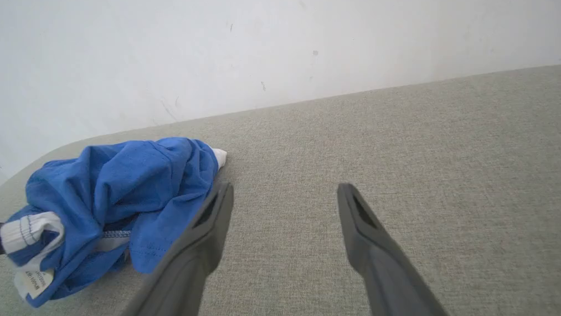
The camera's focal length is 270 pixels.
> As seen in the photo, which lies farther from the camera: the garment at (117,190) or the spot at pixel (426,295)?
garment at (117,190)
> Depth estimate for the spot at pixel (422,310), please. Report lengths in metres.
0.061
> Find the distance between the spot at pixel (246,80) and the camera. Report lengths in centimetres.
59.8
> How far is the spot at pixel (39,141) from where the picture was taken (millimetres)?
867
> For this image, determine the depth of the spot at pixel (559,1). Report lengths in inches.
15.8
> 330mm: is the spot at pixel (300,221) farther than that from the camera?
Nope.
